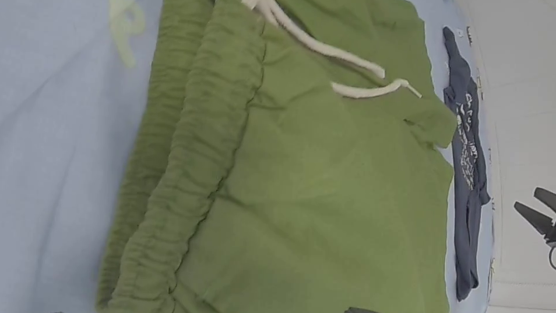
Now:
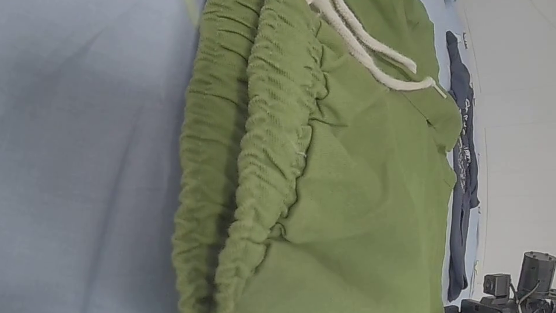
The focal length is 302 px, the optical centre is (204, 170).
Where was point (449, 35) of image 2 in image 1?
[446, 31]
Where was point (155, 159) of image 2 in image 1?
[93, 170]
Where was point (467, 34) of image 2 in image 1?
[470, 27]
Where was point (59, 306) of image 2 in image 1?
[20, 277]
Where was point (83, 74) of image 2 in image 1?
[36, 111]
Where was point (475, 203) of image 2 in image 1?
[486, 199]
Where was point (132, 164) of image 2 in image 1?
[74, 174]
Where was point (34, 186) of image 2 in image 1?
[2, 192]
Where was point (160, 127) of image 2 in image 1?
[97, 146]
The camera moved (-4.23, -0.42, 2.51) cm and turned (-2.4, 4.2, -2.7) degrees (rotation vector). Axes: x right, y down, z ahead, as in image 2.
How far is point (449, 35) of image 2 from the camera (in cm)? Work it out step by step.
Match in image 1: (446, 31)
Lens distortion: too large to triangulate
Depth ≈ 58.7 cm
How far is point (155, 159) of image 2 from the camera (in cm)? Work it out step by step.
Match in image 1: (93, 170)
Lens distortion: small
With the camera's turn undone = (93, 170) rotated by (2.4, -4.2, 2.7) degrees = (67, 151)
Shift in x = 67 − 155 = -88 px
Pixels from centre = 67 − 204 = -137 px
Depth = (focal length × move right − pixels from centre × move ahead) / shift = (302 × (-4.23) − (-137) × 2.51) / (-88) = (-1277.46 − (-343.87)) / (-88) = -933.59 / (-88) = 10.6 cm
